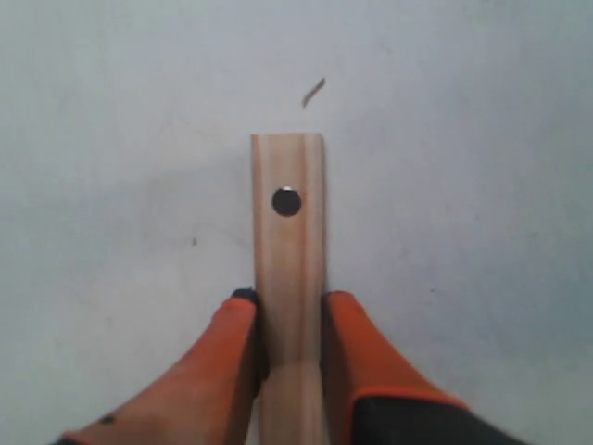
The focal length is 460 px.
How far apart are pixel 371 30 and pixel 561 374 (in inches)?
4.12

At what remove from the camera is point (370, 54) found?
0.115 meters

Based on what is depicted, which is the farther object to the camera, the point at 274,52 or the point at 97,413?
the point at 97,413

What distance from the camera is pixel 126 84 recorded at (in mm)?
125

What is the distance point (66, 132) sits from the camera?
130 millimetres

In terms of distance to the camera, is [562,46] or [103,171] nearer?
[562,46]

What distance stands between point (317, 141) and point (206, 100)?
0.033 metres

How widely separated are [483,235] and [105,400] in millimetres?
121

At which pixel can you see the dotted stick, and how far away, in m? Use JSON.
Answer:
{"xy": [287, 249], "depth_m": 0.117}

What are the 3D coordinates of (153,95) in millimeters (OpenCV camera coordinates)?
(-39, -30, 125)

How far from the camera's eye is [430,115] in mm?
116

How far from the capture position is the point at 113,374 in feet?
0.458

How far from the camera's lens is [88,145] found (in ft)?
0.426

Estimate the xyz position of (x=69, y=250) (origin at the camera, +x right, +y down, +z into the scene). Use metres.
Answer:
(-0.066, 0.014, 0.136)

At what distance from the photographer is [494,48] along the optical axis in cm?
11.2

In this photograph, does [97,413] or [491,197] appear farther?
[97,413]

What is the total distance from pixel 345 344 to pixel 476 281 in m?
0.053

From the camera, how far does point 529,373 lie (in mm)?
126
